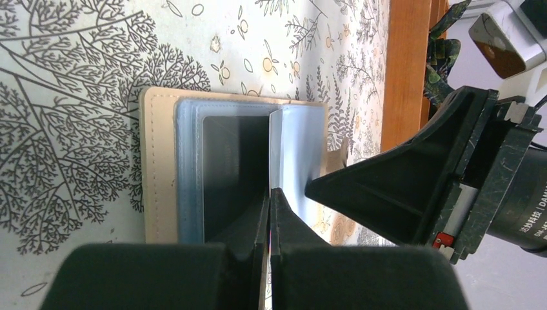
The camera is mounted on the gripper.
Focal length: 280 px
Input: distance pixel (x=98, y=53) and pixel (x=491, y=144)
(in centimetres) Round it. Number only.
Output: 19
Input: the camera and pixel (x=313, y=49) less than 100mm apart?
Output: no
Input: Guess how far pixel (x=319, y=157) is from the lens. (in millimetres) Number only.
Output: 219
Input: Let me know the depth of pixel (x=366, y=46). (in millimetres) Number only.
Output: 302
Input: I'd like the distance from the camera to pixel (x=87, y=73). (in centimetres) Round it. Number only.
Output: 9
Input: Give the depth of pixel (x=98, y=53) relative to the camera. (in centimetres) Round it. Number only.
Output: 9
